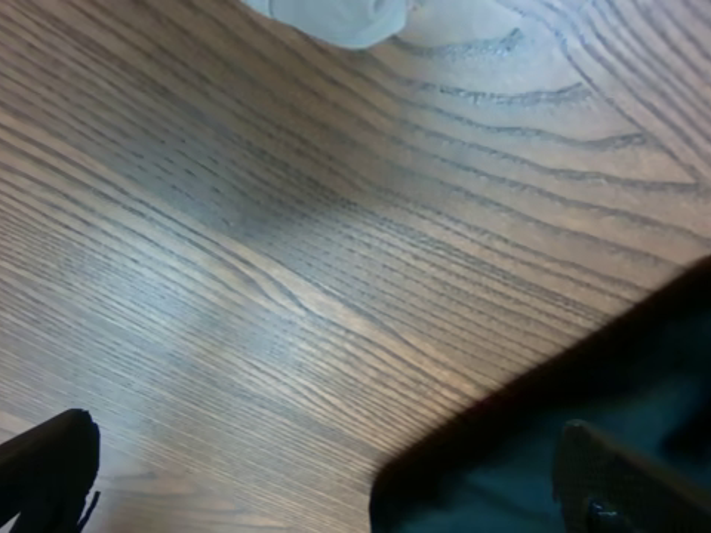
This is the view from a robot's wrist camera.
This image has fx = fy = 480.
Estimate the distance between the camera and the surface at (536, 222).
Roughly 19.6 centimetres
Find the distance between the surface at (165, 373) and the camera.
Roughly 23.2 centimetres
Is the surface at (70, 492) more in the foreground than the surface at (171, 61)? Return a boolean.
True
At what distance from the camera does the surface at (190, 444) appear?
Roughly 25.9 centimetres
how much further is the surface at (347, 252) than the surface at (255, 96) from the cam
Roughly 3.3 centimetres
